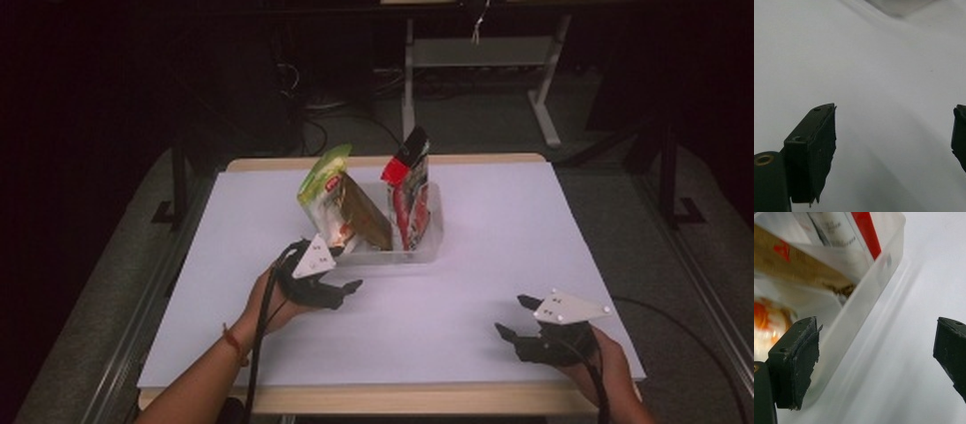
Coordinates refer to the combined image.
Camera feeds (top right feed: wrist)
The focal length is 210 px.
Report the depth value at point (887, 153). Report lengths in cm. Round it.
Approximately 15 cm.
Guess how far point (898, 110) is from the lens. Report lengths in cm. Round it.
Approximately 17 cm.
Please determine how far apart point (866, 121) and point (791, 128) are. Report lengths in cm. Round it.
Approximately 5 cm.
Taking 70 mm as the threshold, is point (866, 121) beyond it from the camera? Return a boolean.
True
